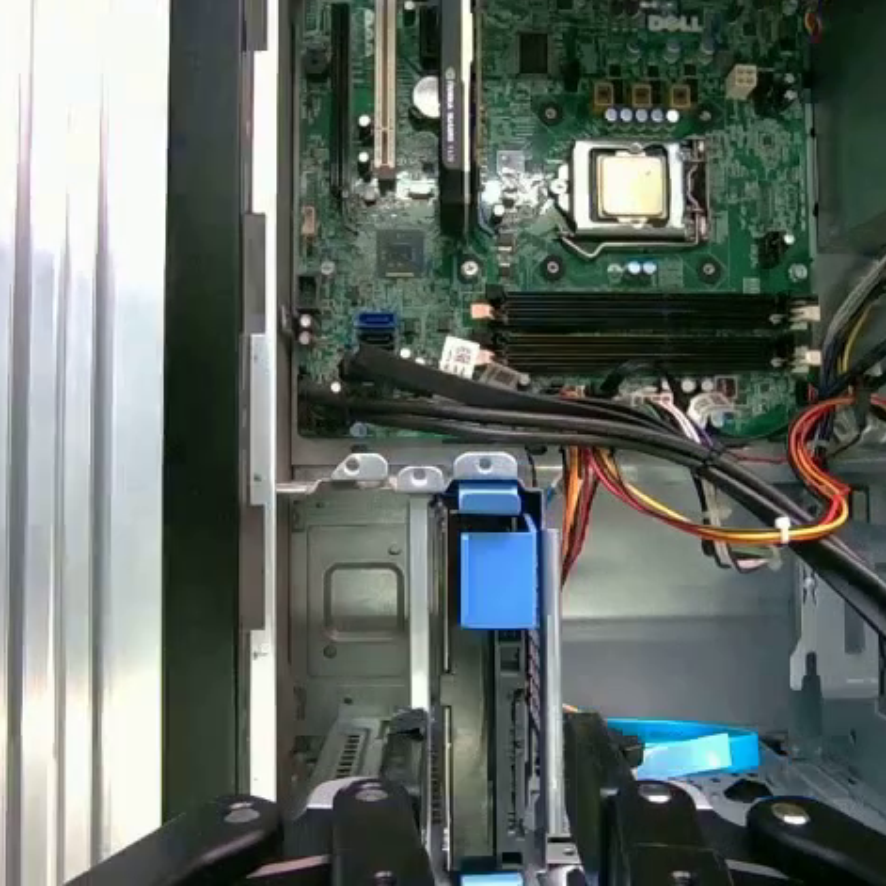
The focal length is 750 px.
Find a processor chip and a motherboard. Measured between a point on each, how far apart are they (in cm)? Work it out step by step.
Processor chip: at (631, 181), depth ≈ 34.8 cm
Motherboard: at (555, 185), depth ≈ 35.0 cm
Difference in the image plane ≈ 3.5 cm
Depth difference = 35.0 - 34.8 = 0.2 cm
Total distance = √(difference in the image plane² + depth difference²) = √(3.5² + 0.2²) = 3.5 cm
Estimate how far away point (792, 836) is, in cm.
9.8
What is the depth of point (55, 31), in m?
0.364
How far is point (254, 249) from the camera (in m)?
0.192
